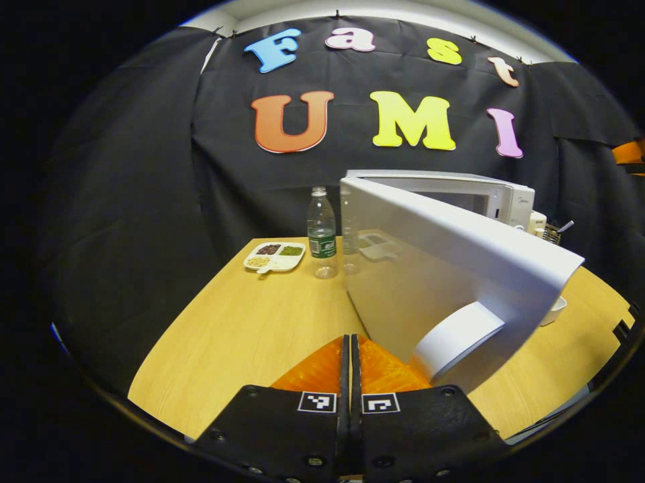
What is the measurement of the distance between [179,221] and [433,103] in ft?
3.617

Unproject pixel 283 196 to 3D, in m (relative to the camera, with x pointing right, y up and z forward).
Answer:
(-0.142, 0.183, 0.748)

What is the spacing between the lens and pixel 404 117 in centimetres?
65.8

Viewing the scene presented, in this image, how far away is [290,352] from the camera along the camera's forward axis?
0.281 metres

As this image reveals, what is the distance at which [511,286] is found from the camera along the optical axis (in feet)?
0.223

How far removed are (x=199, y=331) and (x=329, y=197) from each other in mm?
621

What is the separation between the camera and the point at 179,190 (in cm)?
62.4

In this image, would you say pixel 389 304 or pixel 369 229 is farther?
pixel 369 229

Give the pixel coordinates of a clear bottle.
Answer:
(321, 233)

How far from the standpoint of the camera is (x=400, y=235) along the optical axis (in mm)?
169

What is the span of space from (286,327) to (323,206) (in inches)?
10.77

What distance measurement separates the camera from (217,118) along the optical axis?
0.620 metres

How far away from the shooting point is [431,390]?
0.190ft

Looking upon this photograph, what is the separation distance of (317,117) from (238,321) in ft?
2.488

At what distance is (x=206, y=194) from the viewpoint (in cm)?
72.3

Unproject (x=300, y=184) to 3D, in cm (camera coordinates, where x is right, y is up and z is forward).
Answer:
(-8.2, 23.1, 73.9)

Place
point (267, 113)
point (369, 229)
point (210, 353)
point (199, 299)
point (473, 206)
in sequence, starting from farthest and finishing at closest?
1. point (267, 113)
2. point (199, 299)
3. point (473, 206)
4. point (210, 353)
5. point (369, 229)

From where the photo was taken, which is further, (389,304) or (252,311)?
(252,311)
